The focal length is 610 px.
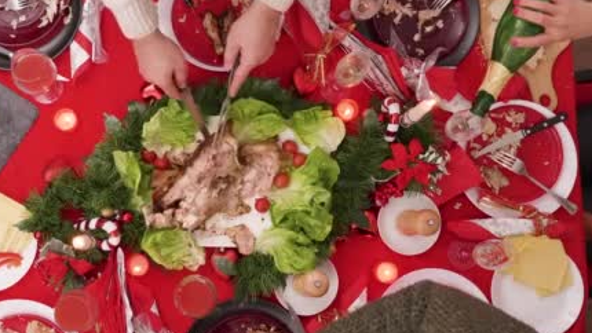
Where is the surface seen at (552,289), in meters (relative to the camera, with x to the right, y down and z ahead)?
(0.70, 0.34, 1.72)

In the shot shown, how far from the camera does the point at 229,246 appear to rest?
161 centimetres

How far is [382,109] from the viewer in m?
1.68

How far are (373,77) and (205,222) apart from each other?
619 mm

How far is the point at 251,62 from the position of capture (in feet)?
4.95

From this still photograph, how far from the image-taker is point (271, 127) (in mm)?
1616

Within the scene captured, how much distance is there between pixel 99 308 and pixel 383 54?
1.03 m

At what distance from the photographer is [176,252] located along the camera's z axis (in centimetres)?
156

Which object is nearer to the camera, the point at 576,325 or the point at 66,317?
the point at 66,317

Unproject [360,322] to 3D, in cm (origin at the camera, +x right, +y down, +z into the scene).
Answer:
(14, 34, 131)

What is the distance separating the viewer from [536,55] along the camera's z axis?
6.04ft

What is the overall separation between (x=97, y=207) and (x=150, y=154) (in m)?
0.19

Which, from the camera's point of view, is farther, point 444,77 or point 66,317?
point 444,77

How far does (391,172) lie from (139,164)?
2.19ft

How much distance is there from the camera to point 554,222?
176 cm

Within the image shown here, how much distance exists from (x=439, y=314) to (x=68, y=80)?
45.6 inches

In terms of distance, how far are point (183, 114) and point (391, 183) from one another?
59 cm

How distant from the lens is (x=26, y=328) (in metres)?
1.57

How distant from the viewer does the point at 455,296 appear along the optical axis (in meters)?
1.27

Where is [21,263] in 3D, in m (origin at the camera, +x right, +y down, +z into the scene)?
(-0.74, 0.26, 1.57)
